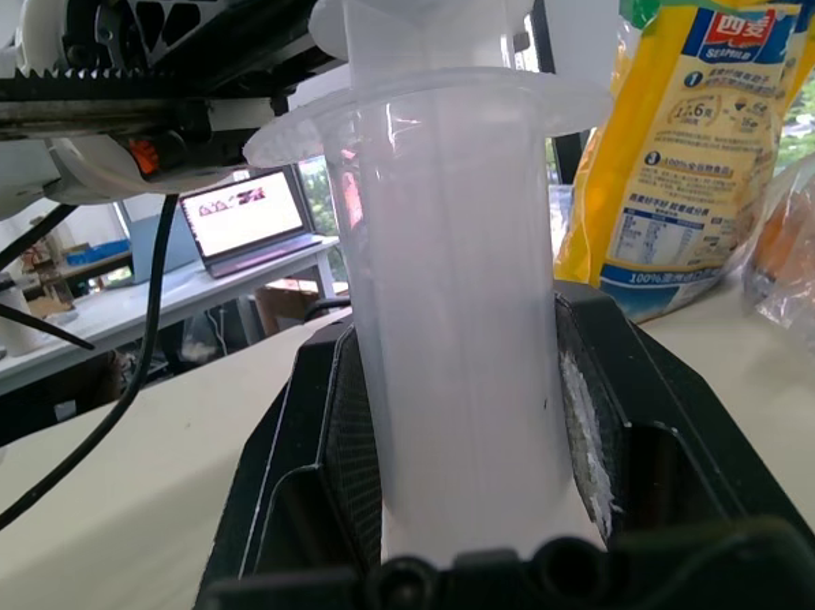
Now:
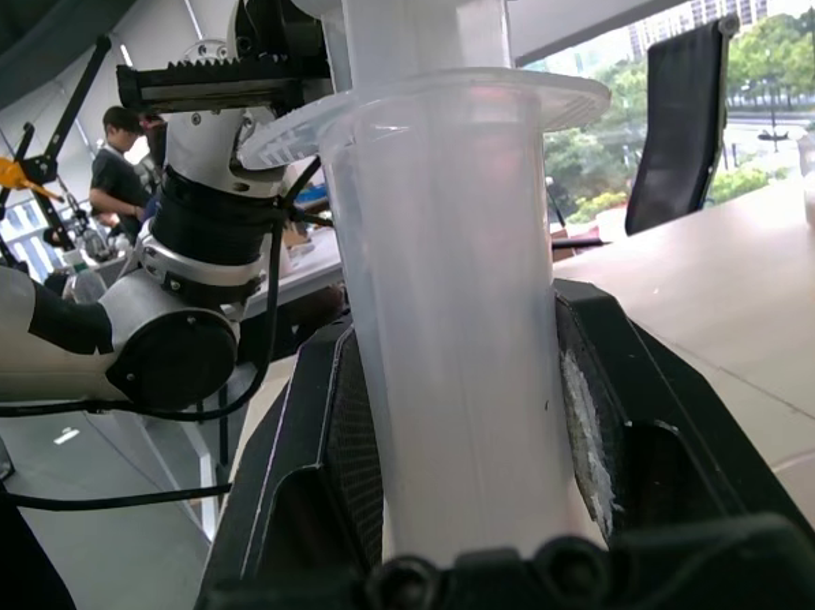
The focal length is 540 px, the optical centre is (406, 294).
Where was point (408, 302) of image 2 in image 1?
moved
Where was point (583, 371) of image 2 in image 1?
on the gripper
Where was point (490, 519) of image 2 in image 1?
moved
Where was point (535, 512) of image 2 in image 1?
moved
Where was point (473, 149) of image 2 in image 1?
moved
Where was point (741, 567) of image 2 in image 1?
on the gripper
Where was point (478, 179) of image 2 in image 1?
moved
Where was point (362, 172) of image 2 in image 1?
moved
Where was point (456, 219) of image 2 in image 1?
moved
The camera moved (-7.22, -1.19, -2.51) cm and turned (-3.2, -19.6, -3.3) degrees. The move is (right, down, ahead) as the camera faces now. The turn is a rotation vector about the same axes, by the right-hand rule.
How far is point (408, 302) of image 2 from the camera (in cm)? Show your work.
Match in image 1: it moved, so can't triangulate
Depth by eye ≈ 7.8 cm
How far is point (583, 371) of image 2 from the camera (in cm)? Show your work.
Match in image 1: it moves with the camera, so can't triangulate
Depth by eye ≈ 7.2 cm
